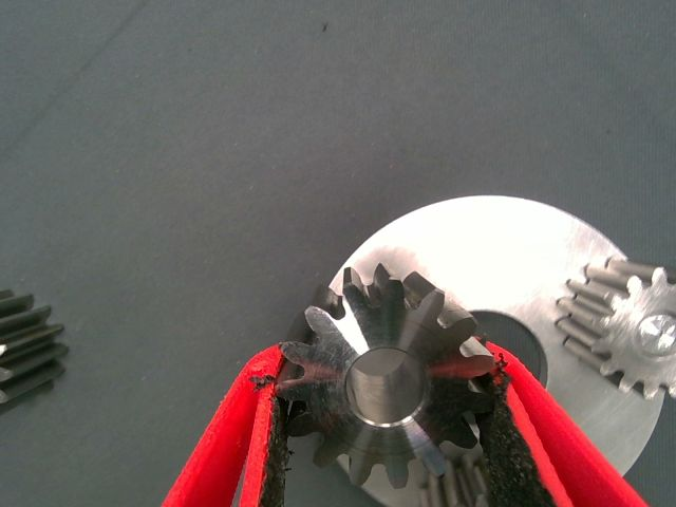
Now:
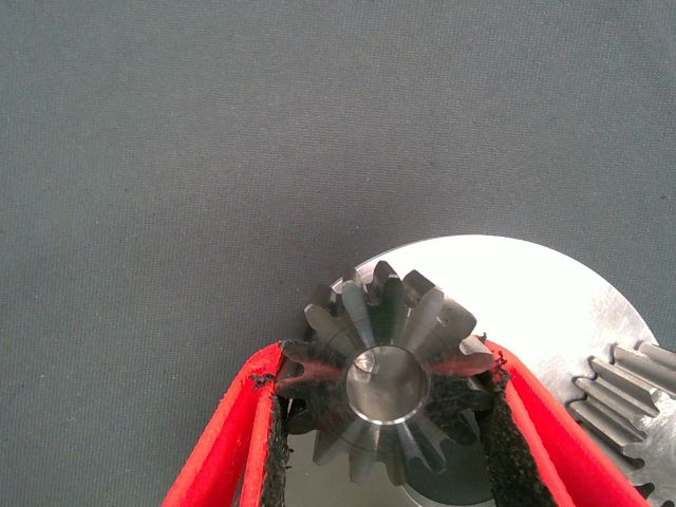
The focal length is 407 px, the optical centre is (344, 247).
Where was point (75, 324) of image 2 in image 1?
[161, 337]
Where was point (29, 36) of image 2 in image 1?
[80, 131]
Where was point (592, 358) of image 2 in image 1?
[569, 281]
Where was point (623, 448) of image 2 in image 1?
[592, 345]
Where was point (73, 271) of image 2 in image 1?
[150, 298]
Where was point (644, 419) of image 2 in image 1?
[604, 319]
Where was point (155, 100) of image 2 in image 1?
[178, 155]
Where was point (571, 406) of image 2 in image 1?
[559, 324]
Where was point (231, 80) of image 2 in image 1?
[231, 125]
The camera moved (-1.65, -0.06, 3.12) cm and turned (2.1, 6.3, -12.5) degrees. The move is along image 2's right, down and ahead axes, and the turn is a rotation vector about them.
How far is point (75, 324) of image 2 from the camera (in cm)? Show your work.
Match in image 1: (161, 337)
Lens distortion: small
Corrected for the turn = (161, 337) rotated by (-2.1, -6.3, 12.5) degrees = (85, 309)
Shift in y = 309 − 324 = -15 px
Pixels from centre = 309 − 247 = 62 px
Depth = (focal length × move down − pixels from centre × move ahead) ÷ shift = (407 × (-0.06) − 62 × 3.12) ÷ (-15) = (-24.42 − 193.44) ÷ (-15) = -217.86 ÷ (-15) = 14.5 cm
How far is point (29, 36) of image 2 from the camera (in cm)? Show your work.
Match in image 1: (80, 131)
Lens distortion: small
Corrected for the turn = (80, 131) rotated by (-2.1, -6.3, 12.5) degrees = (49, 76)
Shift in y = 76 − 36 = 40 px
Pixels from centre = 76 − 247 = -171 px
Depth = (focal length × move down − pixels from centre × move ahead) ÷ shift = (407 × (-0.06) − (-171) × 3.12) ÷ 40 = (-24.42 − (-533.52)) ÷ 40 = 509.1 ÷ 40 = 12.7 cm
